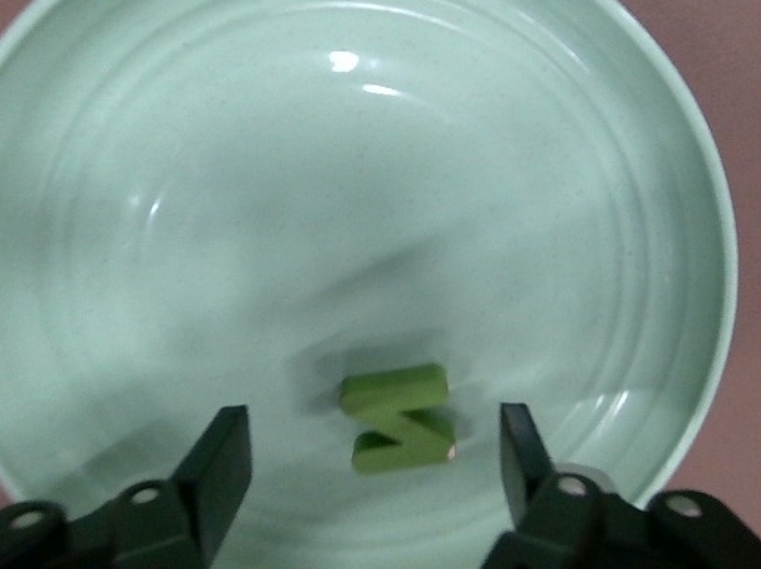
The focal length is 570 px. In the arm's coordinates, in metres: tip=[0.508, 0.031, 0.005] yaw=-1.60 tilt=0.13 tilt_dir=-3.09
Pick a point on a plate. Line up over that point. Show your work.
Plate: pixel (308, 138)
Going straight down, the gripper lands at: (373, 420)
Gap right in the picture ≈ -0.015 m
Gap up in the picture ≈ 0.082 m
Picture right, in the arm's axes = (cos(yaw), sin(yaw)) = (cos(-1.60), sin(-1.60)) = (-0.029, -1.000)
Picture up, in the arm's axes = (-sin(yaw), cos(yaw)) = (1.000, -0.029)
Move = gap right × picture right + gap up × picture up = -0.015 × (-0.029, -1.000) + 0.082 × (1.000, -0.029) = (0.082, 0.013) m
New position = tip + move = (0.508, 0.031) + (0.082, 0.013) = (0.590, 0.044) m
Length of the move = √(0.082² + 0.013²) = 0.083 m
Lined up before moving (within 0.02 m)? 0.083 ≥ 0.02, so no
